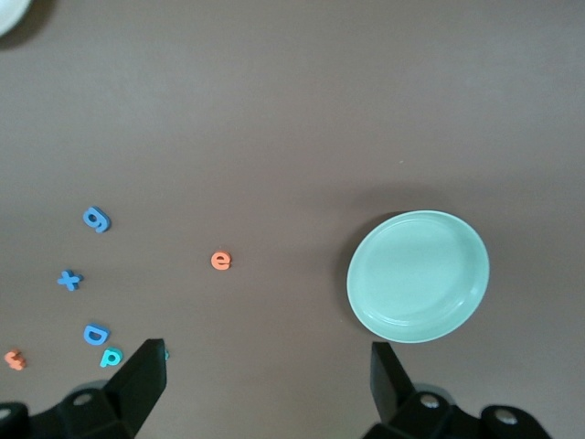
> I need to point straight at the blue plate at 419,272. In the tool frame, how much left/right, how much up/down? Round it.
19 cm to the right, 5 cm down
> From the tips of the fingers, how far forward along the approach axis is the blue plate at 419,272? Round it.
33 cm
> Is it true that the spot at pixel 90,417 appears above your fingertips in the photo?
no
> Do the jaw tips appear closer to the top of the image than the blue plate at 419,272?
no
